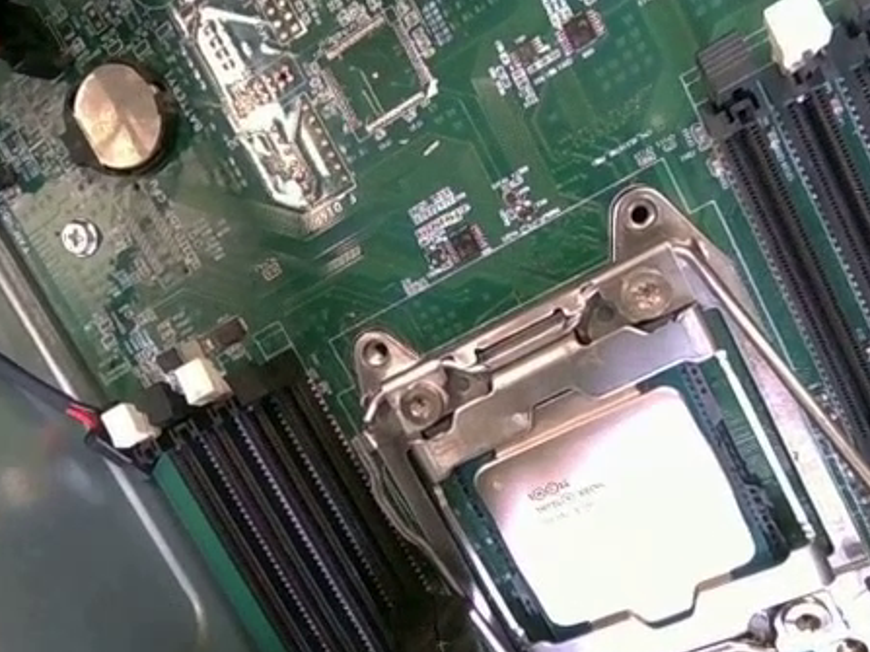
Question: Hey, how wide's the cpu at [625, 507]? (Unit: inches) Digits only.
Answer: 1.7

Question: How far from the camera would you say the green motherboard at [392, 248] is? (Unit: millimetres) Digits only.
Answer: 151

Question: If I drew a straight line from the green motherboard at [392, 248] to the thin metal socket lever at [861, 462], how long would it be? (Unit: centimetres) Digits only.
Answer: 9.3

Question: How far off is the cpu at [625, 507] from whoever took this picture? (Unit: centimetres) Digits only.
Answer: 14.5

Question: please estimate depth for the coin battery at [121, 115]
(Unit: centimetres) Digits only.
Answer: 15.2

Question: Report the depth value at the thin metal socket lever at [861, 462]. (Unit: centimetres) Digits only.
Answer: 13.3

